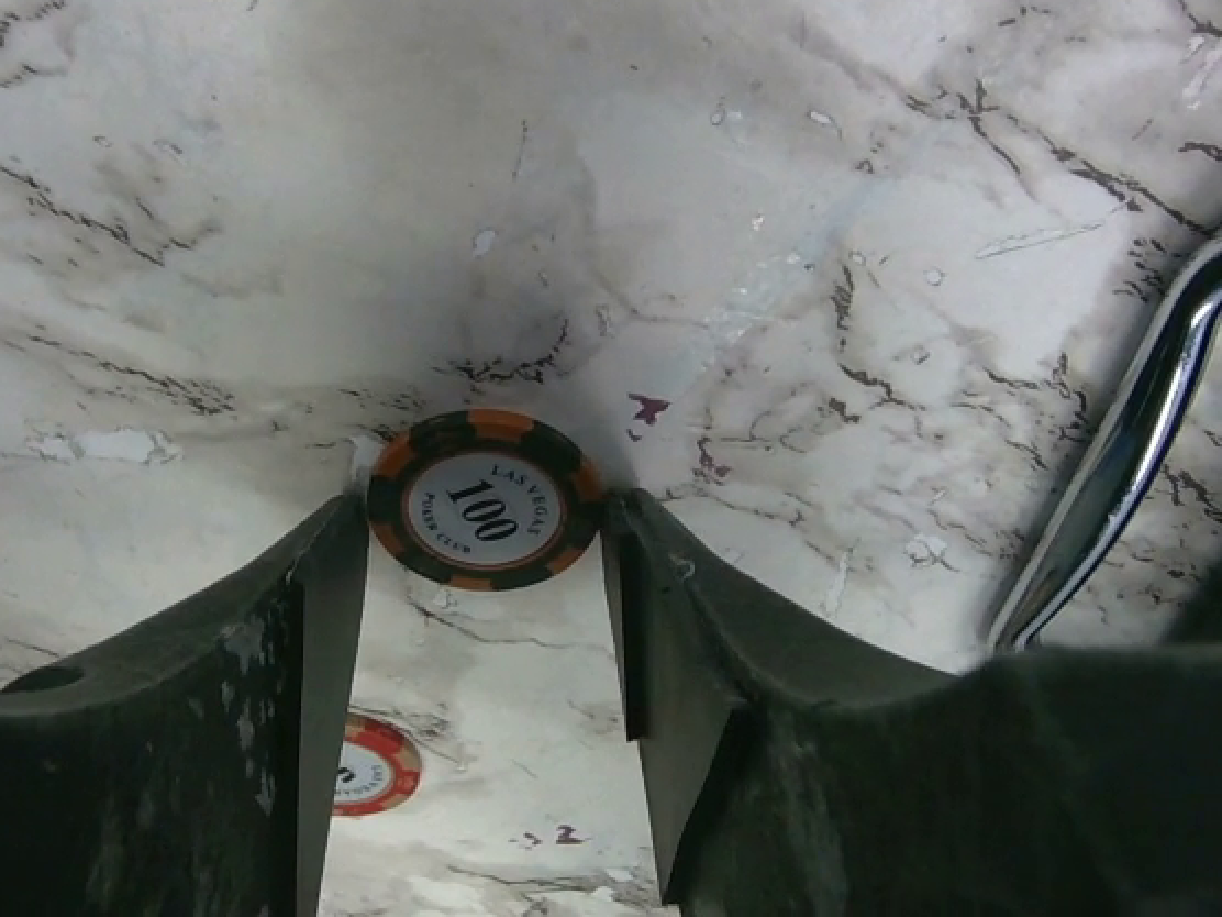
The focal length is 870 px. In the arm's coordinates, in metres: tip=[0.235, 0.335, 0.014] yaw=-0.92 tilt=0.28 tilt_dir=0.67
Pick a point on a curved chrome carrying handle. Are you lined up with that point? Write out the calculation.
Curved chrome carrying handle: at (1130, 443)
Going straight down, the gripper lands at: (491, 508)
Offset right in the picture ≈ 0.098 m
Offset up in the picture ≈ 0.020 m
Picture right, in the arm's axes = (cos(yaw), sin(yaw)) = (cos(-0.92), sin(-0.92)) = (0.606, -0.796)
Picture up, in the arm's axes = (-sin(yaw), cos(yaw)) = (0.796, 0.606)
Move = offset right · picture right + offset up · picture up = 0.098 · (0.606, -0.796) + 0.020 · (0.796, 0.606) = (0.075, -0.066) m
New position = tip + move = (0.235, 0.335) + (0.075, -0.066) = (0.310, 0.269) m
Length of the move = √(0.075² + (-0.066)²) = 0.100 m
Lined up (within 0.02 m)? 0.100 ≥ 0.02, so no
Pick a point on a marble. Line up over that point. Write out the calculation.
Marble: at (798, 181)
Going straight down, the gripper lands at: (491, 508)
Offset right in the picture ≈ 0.043 m
Offset up in the picture ≈ 0.059 m
Picture right, in the arm's axes = (cos(yaw), sin(yaw)) = (cos(-0.92), sin(-0.92)) = (0.606, -0.796)
Picture up, in the arm's axes = (-sin(yaw), cos(yaw)) = (0.796, 0.606)
Move = offset right · picture right + offset up · picture up = 0.043 · (0.606, -0.796) + 0.059 · (0.796, 0.606) = (0.073, 0.002) m
New position = tip + move = (0.235, 0.335) + (0.073, 0.002) = (0.308, 0.337) m
Length of the move = √(0.073² + 0.002²) = 0.073 m
Lined up already (within 0.02 m)? 0.073 ≥ 0.02, so no
